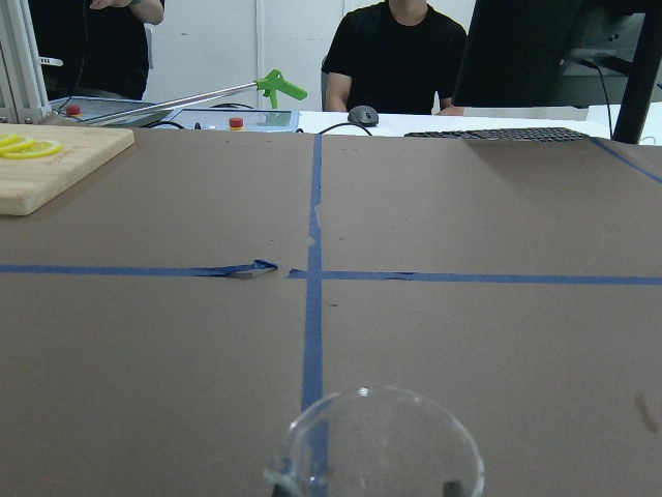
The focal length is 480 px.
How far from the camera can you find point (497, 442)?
0.208 m

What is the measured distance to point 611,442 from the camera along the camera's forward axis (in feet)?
0.691

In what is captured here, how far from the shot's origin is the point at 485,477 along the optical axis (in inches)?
7.57

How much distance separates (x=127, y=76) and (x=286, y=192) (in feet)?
4.318

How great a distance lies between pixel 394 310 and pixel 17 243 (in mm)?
280

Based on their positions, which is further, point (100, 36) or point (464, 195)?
point (100, 36)

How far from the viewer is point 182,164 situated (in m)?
0.537

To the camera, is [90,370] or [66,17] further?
[66,17]

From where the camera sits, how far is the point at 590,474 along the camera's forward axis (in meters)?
0.195

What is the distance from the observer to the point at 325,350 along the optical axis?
259 mm

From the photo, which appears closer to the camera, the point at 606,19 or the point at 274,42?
the point at 606,19

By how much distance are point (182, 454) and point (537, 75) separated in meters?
0.762

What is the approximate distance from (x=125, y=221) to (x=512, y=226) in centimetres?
33.1

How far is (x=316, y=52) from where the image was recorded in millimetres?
2414

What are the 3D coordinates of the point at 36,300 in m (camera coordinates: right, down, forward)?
(-0.179, 0.033, 0.289)

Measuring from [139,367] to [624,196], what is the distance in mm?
498

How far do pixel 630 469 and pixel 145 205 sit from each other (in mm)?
392

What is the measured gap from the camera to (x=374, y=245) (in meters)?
0.375

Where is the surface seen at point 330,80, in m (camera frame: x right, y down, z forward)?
(-0.006, -0.585, 1.681)

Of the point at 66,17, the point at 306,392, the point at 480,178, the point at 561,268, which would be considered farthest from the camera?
the point at 66,17

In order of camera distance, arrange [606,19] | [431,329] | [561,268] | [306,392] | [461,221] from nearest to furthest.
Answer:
[306,392], [431,329], [561,268], [461,221], [606,19]

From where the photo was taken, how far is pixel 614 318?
0.980 feet

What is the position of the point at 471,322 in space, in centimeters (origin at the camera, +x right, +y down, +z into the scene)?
(8.4, 4.6, 28.8)
